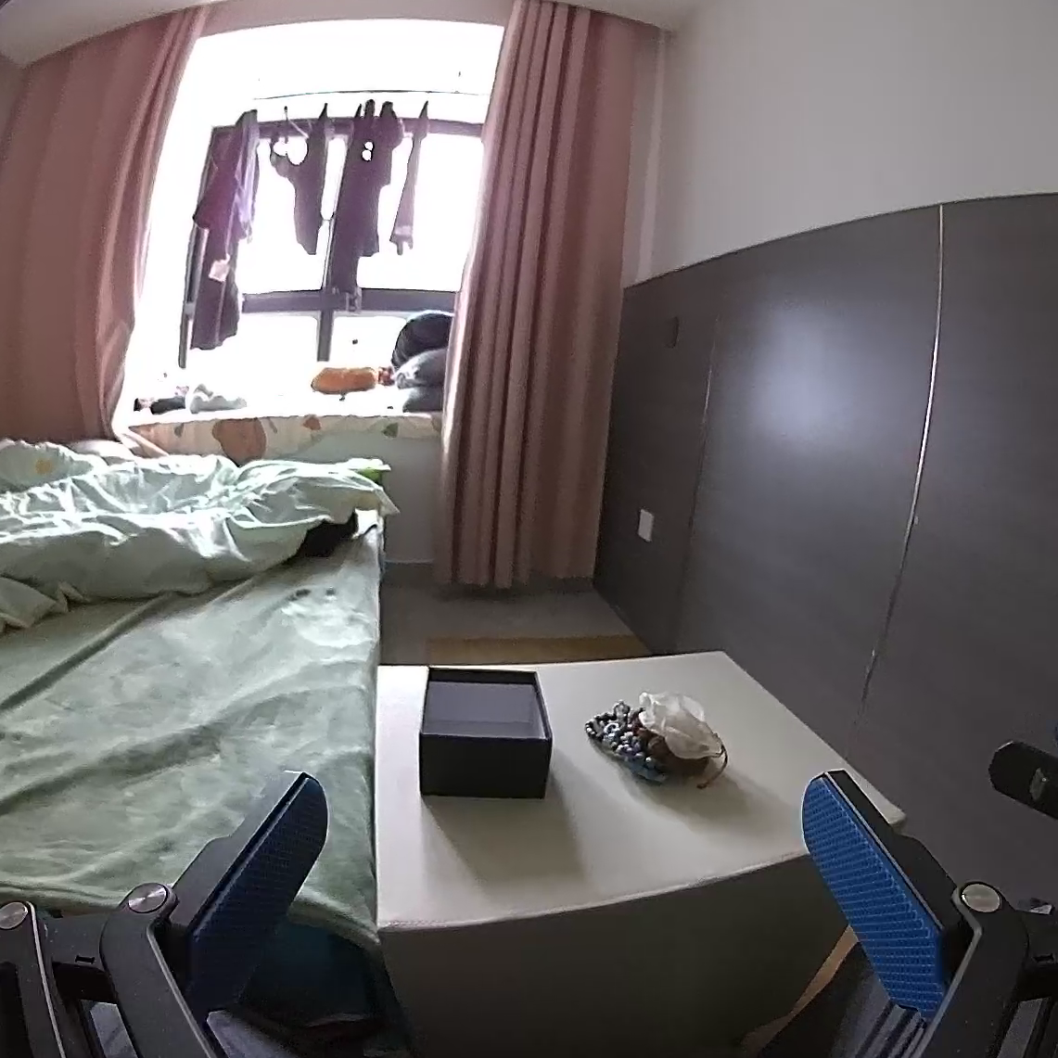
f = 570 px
In the real scene, the bed at [94, 706] and the table at [631, 854] are separated by 541 mm, point to point.
In reality, the open box at [485, 745] is 104 mm wide.
